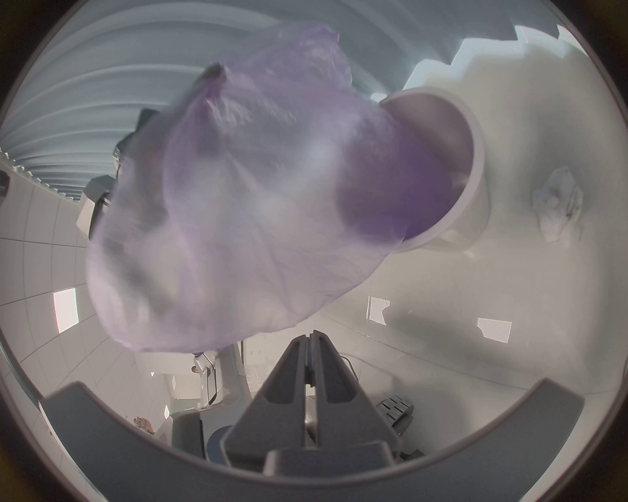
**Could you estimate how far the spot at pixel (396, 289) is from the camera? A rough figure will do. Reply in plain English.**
0.42 m from the camera.

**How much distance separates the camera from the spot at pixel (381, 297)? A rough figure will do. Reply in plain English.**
Somewhere near 0.46 m.

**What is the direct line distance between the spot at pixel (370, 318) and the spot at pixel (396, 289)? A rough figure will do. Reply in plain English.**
Somewhere around 0.13 m.

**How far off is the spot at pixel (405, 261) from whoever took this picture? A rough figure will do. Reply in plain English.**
About 0.41 m.

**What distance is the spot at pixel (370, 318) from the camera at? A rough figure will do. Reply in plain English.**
0.48 m from the camera.

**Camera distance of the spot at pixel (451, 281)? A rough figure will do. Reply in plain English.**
I'd say 0.30 m.

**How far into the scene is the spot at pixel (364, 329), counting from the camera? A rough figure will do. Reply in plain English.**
Looks like 0.49 m.

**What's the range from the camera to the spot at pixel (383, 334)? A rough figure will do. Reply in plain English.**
It's roughly 0.43 m from the lens.

